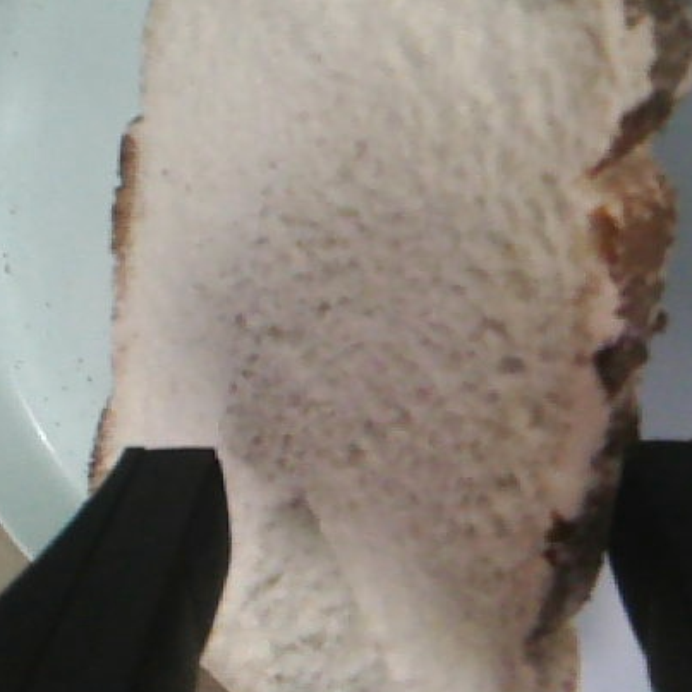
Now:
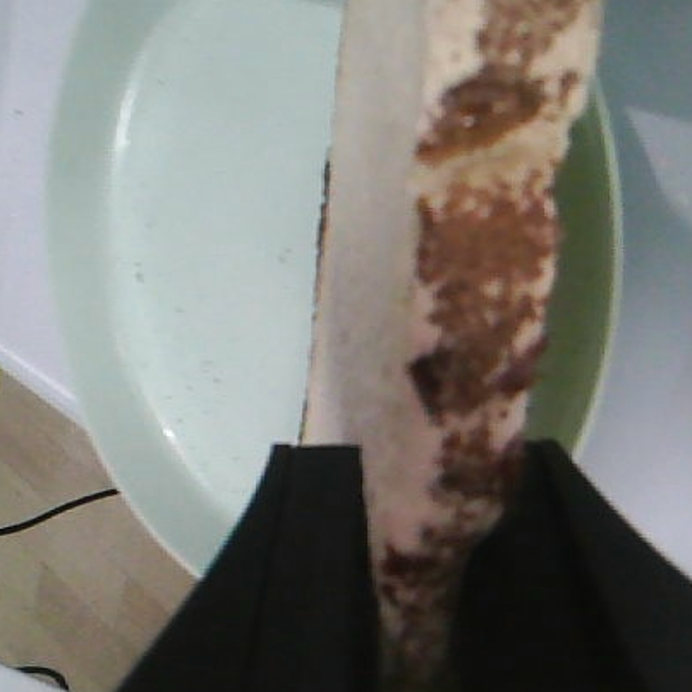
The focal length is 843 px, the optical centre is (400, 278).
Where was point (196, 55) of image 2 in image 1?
[47, 24]
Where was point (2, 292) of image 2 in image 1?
out of view
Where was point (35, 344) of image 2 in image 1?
out of view
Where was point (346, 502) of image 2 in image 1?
moved
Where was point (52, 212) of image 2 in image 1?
out of view
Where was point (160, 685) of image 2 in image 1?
on the gripper
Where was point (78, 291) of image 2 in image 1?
out of view
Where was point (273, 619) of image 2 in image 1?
on the gripper
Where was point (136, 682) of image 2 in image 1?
on the gripper
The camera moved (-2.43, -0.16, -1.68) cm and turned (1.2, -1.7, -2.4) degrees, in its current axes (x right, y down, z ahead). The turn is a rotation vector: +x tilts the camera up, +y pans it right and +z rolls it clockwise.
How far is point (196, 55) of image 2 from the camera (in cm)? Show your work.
Match in image 1: (47, 24)
Lens distortion: small
Corrected for the turn = (47, 24) rotated by (-1.2, 1.7, 2.4) degrees = (88, 32)
Disparity in x = 88 - 196 = -108 px
Pixels from centre = 88 - 400 = -312 px
Depth = (focal length × move right - pixels from centre × move ahead) / disparity = (843 × (-2.43) - (-312) × (-1.68)) / (-108) = (-2048.49 - 524.16) / (-108) = -2572.65 / (-108) = 23.8 cm
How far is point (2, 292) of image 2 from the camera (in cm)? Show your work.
Match in image 1: out of view, so can't triangulate
Depth ≈ 32.2 cm
